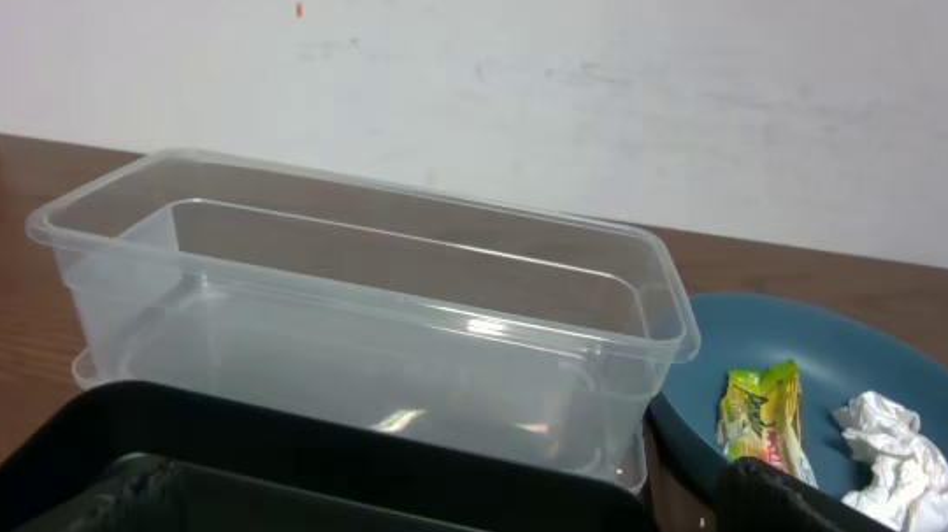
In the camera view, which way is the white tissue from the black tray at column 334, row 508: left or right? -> right
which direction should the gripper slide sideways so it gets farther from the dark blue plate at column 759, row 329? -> left
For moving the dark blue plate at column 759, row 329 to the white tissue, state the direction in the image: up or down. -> down
